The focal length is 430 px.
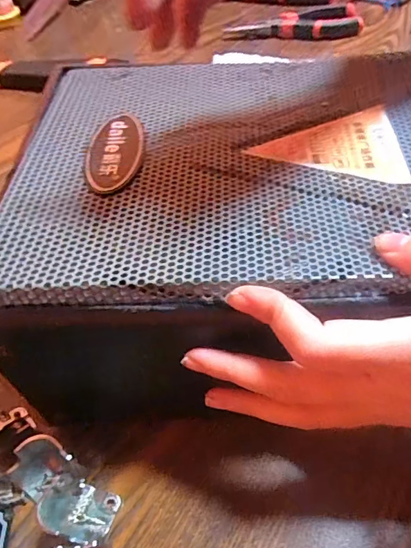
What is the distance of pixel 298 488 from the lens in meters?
0.205

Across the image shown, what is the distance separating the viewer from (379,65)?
0.271m

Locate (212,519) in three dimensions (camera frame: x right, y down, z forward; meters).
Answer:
(0.004, 0.125, 0.200)

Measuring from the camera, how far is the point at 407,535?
176 millimetres

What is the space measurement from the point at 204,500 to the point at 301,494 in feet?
0.166

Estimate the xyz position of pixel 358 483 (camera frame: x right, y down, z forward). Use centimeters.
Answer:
(7.9, 10.9, 19.9)

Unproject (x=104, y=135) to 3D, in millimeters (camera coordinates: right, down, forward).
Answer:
(-49, -67, 259)

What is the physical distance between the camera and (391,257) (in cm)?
16.4

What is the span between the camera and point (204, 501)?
20.7 centimetres

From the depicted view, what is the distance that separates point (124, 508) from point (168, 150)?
0.184m

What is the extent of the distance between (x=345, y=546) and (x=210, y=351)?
117 mm

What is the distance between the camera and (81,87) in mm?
288

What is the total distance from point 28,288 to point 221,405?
8.7cm

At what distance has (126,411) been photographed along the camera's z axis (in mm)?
243

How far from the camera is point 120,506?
0.691 ft

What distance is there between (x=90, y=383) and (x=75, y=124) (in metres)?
0.139

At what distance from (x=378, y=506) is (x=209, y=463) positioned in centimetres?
9.1

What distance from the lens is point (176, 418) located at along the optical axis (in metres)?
0.237
